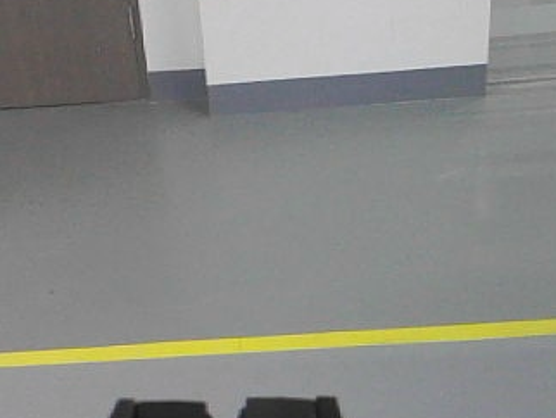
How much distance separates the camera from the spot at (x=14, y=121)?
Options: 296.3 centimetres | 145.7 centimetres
296.3 centimetres
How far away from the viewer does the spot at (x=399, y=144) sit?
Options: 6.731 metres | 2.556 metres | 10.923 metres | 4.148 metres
2.556 metres
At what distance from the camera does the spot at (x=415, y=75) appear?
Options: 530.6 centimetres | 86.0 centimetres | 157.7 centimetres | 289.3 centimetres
289.3 centimetres
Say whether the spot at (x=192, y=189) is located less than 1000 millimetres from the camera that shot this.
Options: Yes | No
No
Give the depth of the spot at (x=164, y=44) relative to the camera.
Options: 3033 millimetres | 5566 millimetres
3033 millimetres
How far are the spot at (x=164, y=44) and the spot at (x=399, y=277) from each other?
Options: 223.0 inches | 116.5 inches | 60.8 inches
60.8 inches
